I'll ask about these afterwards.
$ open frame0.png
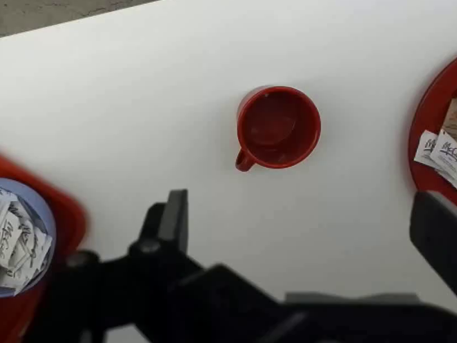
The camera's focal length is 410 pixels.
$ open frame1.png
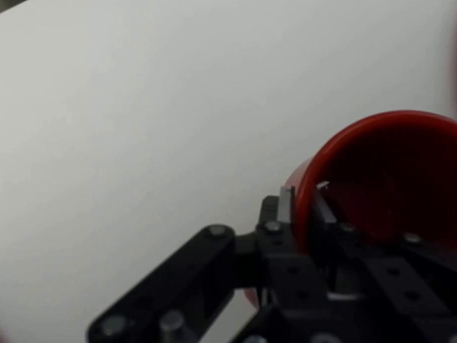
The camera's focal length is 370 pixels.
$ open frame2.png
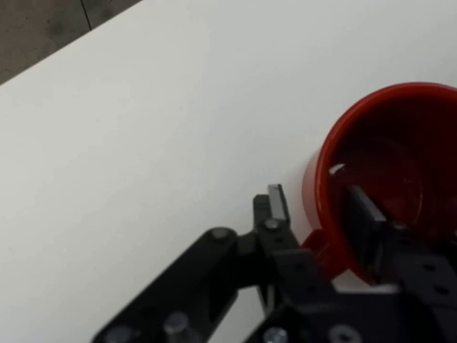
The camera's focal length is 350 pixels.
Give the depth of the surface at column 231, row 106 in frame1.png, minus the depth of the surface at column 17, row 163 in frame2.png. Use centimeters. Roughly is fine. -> 6 cm
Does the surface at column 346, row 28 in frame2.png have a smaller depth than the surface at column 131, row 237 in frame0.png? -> Yes
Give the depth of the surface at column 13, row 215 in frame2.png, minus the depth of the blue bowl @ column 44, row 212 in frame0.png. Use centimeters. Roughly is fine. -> -25 cm
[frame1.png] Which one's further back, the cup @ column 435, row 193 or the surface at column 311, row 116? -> The surface at column 311, row 116
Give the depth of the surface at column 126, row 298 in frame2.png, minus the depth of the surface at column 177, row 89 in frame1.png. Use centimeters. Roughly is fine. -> -7 cm
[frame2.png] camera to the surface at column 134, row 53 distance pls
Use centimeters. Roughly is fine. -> 25 cm
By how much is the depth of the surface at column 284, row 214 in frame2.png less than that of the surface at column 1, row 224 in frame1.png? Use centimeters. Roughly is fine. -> 16 cm
